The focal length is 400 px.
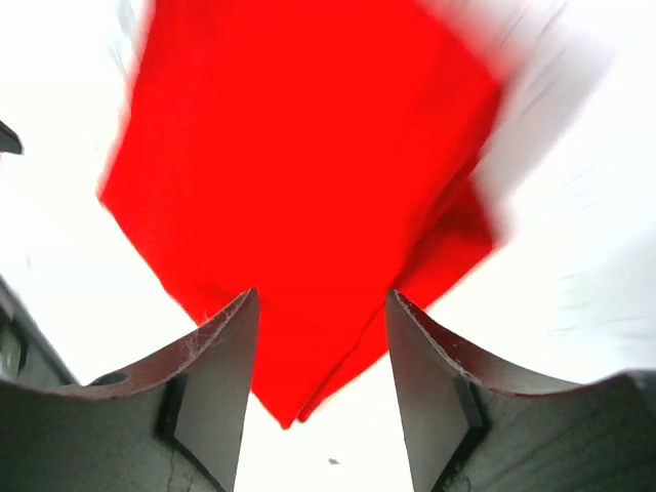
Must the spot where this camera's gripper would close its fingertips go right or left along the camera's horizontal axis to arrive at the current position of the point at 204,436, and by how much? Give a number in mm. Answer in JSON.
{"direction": "left", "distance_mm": 24}

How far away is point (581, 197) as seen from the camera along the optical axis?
0.18m

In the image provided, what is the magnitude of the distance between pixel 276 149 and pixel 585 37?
165 millimetres

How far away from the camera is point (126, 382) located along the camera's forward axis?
0.233 feet

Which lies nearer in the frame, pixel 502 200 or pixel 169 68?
pixel 502 200

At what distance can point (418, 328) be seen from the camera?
106 millimetres

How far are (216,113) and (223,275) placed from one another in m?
0.11

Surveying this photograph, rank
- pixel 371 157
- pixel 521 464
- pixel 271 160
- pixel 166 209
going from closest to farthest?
pixel 521 464, pixel 371 157, pixel 271 160, pixel 166 209

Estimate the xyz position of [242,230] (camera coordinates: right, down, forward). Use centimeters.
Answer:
(-5.8, -1.2, 27.6)

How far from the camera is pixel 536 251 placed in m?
0.20

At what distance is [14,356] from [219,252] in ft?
1.49

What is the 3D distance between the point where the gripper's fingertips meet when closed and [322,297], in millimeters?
106

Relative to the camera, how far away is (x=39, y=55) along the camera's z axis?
15.57 inches

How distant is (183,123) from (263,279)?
127 millimetres

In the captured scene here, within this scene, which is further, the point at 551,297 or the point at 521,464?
the point at 551,297

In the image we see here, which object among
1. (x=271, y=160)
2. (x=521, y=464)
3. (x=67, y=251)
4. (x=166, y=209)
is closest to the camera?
(x=521, y=464)

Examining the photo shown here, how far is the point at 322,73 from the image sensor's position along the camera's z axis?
222mm

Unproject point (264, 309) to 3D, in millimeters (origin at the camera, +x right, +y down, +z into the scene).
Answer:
(-42, 43, 279)

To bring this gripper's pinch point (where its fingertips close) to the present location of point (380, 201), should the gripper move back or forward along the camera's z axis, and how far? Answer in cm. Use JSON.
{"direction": "forward", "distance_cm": 7.0}

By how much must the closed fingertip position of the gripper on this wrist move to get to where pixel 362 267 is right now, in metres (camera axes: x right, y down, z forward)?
(0.023, -0.009, 0.084)

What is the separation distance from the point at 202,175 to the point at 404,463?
23.9 cm

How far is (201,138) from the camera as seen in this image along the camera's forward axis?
0.28 meters

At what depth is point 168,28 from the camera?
271mm

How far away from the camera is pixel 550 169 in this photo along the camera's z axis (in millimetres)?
186

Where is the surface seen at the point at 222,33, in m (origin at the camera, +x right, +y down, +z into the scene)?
(-0.065, -0.134, 0.249)

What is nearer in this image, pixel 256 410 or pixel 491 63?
pixel 491 63

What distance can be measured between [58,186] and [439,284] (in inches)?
16.17
